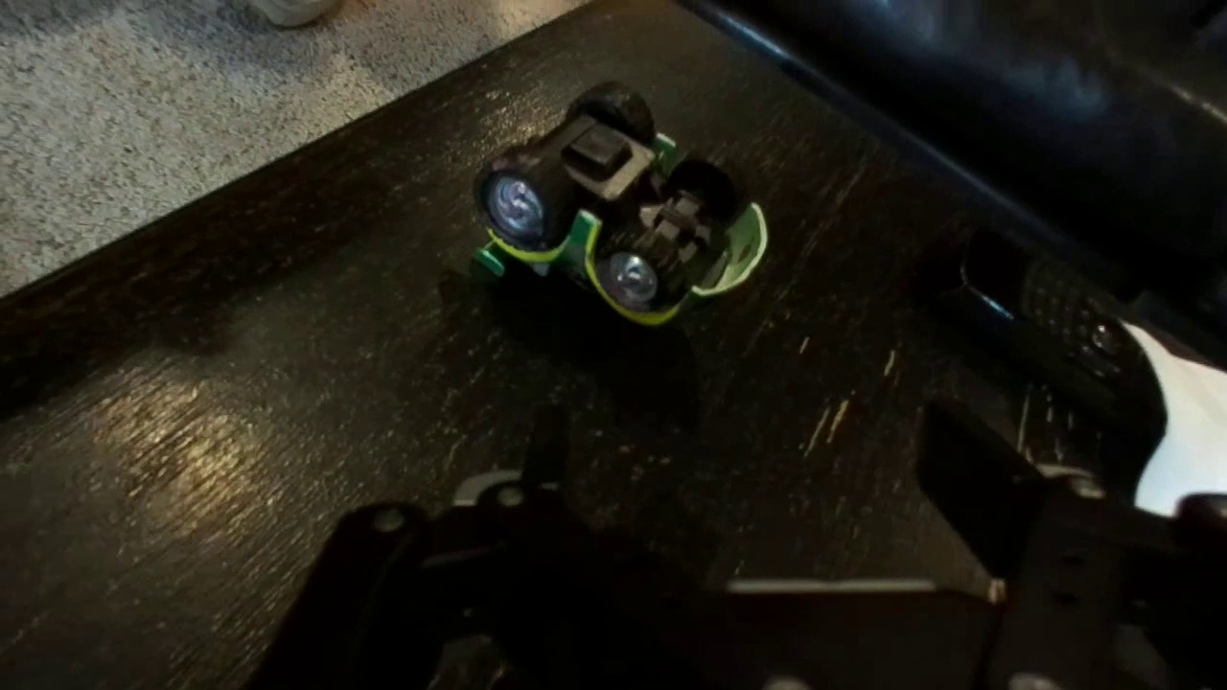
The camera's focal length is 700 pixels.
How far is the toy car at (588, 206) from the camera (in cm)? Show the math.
Actual span ≈ 6.8 cm
Edges: (521, 145), (692, 301)
Apparent span = √((692 - 521)² + (301 - 145)²) = 231 px
Distance = focal length · actual span / apparent span = 700 · 6.8 / 231 = 20.6 cm
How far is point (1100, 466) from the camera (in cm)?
27.9
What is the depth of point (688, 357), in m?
0.236
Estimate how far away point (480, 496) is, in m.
0.119
